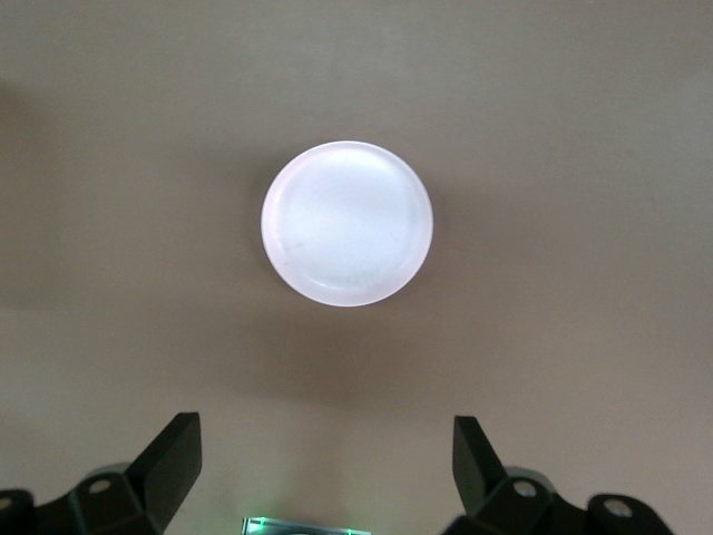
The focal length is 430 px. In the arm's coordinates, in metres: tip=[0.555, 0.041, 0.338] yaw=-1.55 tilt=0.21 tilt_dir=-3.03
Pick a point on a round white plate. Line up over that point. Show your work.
Round white plate: at (348, 216)
Spot straight below the gripper: (340, 226)
Gap right in the image ≈ 0.009 m
Gap up in the image ≈ 0.011 m
Image right, in the arm's axes = (cos(yaw), sin(yaw)) = (cos(-1.55), sin(-1.55)) = (0.021, -1.000)
Image up, in the arm's axes = (-sin(yaw), cos(yaw)) = (1.000, 0.021)
Move = gap right × image right + gap up × image up = 0.009 × (0.021, -1.000) + 0.011 × (1.000, 0.021) = (0.011, -0.009) m
Target = tip + move = (0.555, 0.041) + (0.011, -0.009) = (0.566, 0.032) m
Length of the move = √(0.011² + (-0.009)²) = 0.014 m
Lined up already (within 0.02 m)? 0.014 < 0.02, so yes
